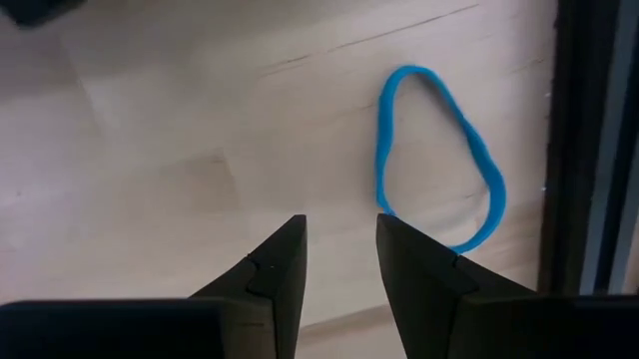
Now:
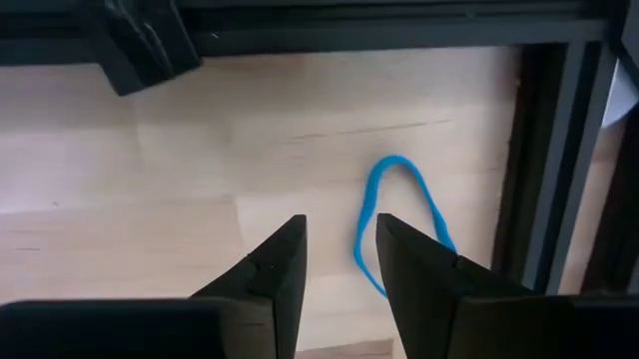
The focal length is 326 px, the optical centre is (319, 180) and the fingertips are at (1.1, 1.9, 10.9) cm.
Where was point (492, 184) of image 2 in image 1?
[538, 84]
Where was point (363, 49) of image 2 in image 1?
out of view
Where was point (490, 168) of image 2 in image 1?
[533, 61]
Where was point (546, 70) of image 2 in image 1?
out of view
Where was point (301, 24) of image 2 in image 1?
out of view
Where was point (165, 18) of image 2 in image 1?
out of view
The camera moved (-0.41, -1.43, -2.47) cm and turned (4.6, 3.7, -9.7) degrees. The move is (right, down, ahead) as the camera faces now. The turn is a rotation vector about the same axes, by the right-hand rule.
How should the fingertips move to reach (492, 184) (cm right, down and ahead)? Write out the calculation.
In image 1: (538, 84)
Lens distortion: small
Without the rotation = (538, 84) rotated by (-4.6, -3.7, 9.7) degrees = (516, 149)
Parallax in y = 149 - 184 = -35 px
Pixels from centre = 149 - 180 = -31 px
Depth = (focal length * move down - pixels from centre * move ahead) / parallax = (326 * (-1.43) - (-31) * (-2.47)) / (-35) = (-466.18 - 76.57) / (-35) = -542.75 / (-35) = 15.5 cm
Right of the camera = (x - centre x) * depth / focal length = (492 - 319) * 15.5 / 326 = 8.2 cm
Down from the camera = (y - centre y) * depth / focal length = (184 - 180) * 15.5 / 326 = 0.2 cm
Offset = (right, down, depth) - fingertips = (8.2, 0.2, 15.5) - (1.1, 1.9, 10.9) = (7.1, -1.7, 4.6) cm
Would the fingertips close on that exact spot? no
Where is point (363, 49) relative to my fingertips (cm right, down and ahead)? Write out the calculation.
In image 1: out of view, so can't triangulate
Depth by eye ≈ 11.1 cm
Right of the camera = (x - centre x) * depth / focal length = (363 - 319) * 11.1 / 326 = 1.5 cm
Down from the camera = (y - centre y) * depth / focal length = (49 - 180) * 11.1 / 326 = -4.5 cm
Offset = (right, down, depth) - fingertips = (1.5, -4.5, 11.1) - (1.1, 1.9, 10.9) = (0.4, -6.4, 0.2) cm
Would the fingertips close on that exact spot? no
